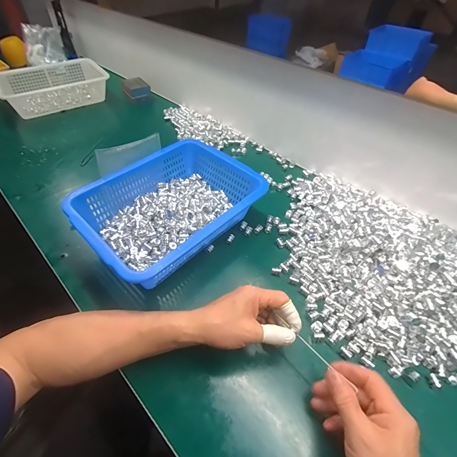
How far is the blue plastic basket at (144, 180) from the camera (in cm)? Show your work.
Opposite edges: (99, 256), (229, 156)
True size ≈ 30.4 cm
Size in pixels = √((229 − 99)² + (256 − 156)²) = 164 px
Focal length ≈ 280 px
Depth = focal length × true size / size in pixels = 280 × 30.4 / 164 = 51.9 cm
